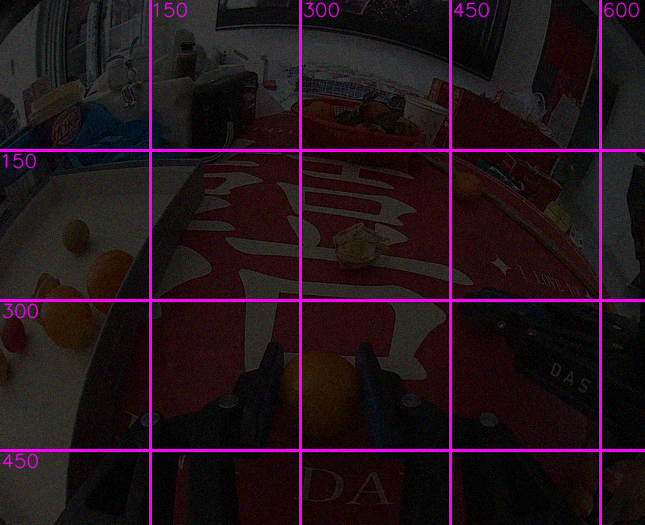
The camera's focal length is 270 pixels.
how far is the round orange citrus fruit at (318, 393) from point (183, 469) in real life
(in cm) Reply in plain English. Taking depth into account, point (183, 469) and the round orange citrus fruit at (318, 393) are 8cm apart.
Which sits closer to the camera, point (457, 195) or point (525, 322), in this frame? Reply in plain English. Of point (457, 195) and point (525, 322), the one in front from the camera's view is point (525, 322).
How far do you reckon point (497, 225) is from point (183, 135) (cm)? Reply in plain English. A straight line from point (497, 225) to point (183, 135) would be 37cm long.
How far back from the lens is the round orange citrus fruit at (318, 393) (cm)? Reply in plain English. The round orange citrus fruit at (318, 393) is at a depth of 9cm.
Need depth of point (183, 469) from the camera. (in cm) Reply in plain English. In camera coordinates, point (183, 469) has a depth of 8cm.
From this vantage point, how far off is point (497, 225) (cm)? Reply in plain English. Measured from the camera, point (497, 225) is 27cm away.
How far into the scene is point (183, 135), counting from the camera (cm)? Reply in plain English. Looking through the camera, point (183, 135) is about 24cm away.
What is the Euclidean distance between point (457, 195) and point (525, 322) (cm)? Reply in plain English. Point (457, 195) and point (525, 322) are 22cm apart.
